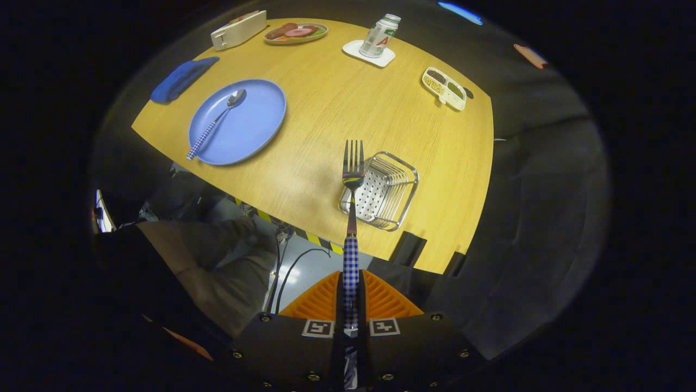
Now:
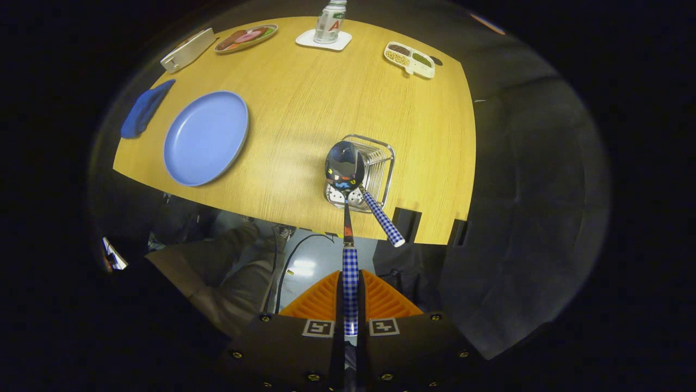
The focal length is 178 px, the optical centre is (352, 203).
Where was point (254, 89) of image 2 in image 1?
[296, 87]
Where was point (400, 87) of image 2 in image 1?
[430, 114]
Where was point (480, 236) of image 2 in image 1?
[473, 271]
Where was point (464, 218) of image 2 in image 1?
[464, 251]
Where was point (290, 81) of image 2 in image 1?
[332, 88]
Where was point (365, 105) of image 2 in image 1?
[396, 126]
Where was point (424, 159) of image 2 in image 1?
[439, 188]
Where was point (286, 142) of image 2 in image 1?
[314, 145]
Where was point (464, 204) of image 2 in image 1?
[466, 238]
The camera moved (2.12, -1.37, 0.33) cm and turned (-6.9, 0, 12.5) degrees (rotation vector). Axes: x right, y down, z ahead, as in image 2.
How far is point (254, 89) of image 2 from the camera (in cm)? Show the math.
In image 1: (296, 87)
Lens distortion: too large to triangulate
Depth ≈ 24.9 cm
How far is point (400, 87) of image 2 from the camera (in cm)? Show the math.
In image 1: (430, 114)
Lens distortion: too large to triangulate
Depth ≈ 31.6 cm
